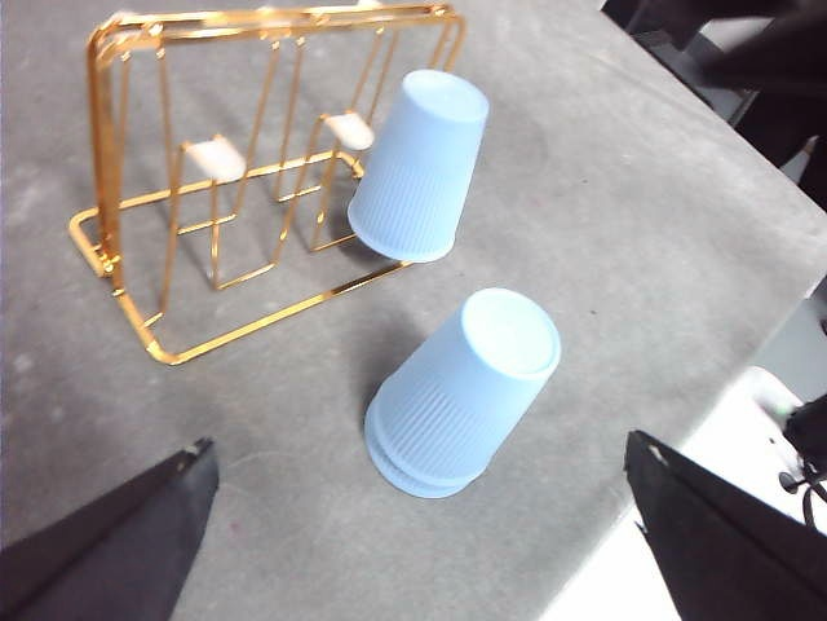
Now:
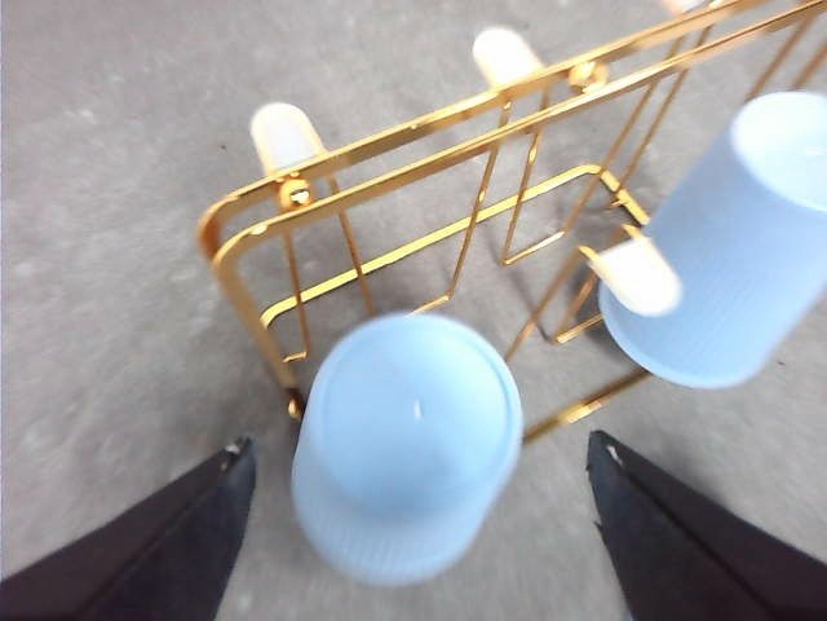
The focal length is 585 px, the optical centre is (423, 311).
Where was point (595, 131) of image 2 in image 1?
hidden
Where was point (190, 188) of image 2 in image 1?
[6, 123]
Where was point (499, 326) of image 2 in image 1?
[272, 238]
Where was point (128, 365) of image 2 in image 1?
out of view
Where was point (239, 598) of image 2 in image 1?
[55, 410]
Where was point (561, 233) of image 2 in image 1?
[318, 187]
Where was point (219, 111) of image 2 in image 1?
[33, 74]
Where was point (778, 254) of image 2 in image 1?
[431, 146]
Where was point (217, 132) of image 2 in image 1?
[32, 88]
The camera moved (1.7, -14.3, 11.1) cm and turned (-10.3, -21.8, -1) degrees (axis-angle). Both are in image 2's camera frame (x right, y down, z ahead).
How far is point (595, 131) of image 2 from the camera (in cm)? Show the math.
Match in image 1: hidden, so can't triangulate
Depth: about 38.4 cm
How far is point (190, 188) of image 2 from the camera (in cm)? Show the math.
Match in image 1: (6, 123)
Lens distortion: small
With the camera's turn undone = (6, 123) rotated by (10.3, 21.8, 1) degrees = (268, 37)
Disparity in y = 37 - 188 = -151 px
Pixels from centre = 37 - 311 = -274 px
Depth = (focal length * move down - pixels from centre * move ahead) / disparity = (585 * (-14.3) - (-274) * 11.1) / (-151) = (-8365.5 - (-3041.4)) / (-151) = -5324.1 / (-151) = 35.3 cm
